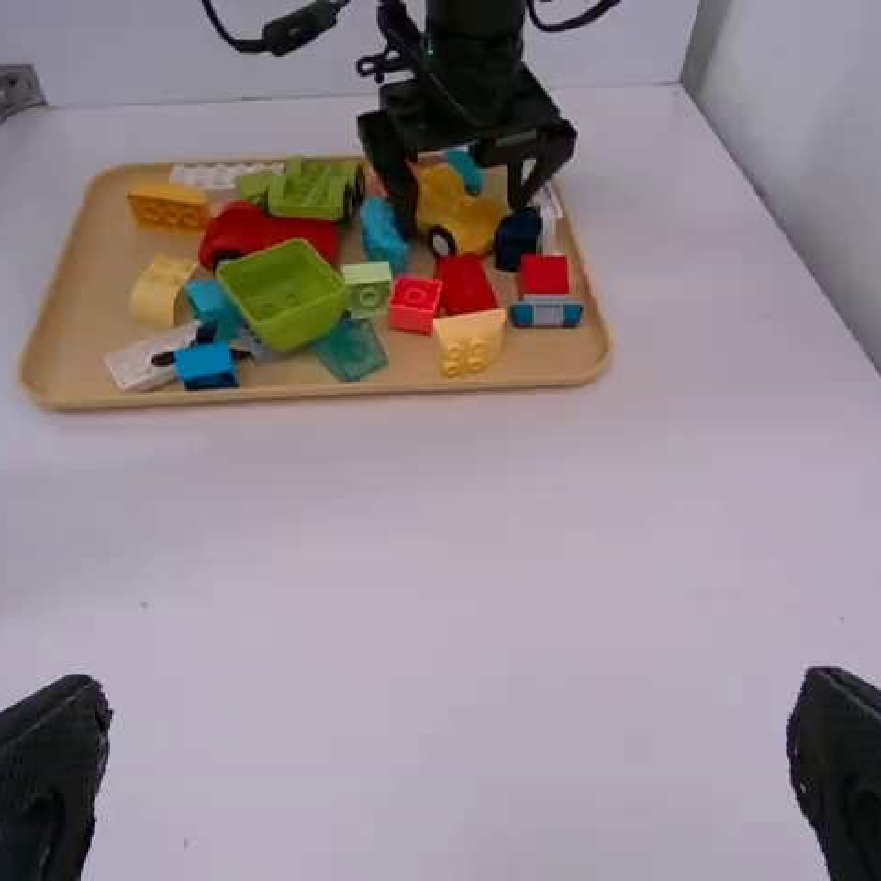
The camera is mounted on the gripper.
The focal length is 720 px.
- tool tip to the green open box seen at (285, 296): 41.8 cm
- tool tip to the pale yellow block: 37.2 cm
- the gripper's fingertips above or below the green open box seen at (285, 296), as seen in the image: below
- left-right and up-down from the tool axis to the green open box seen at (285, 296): left: 11.1 cm / down: 4.4 cm
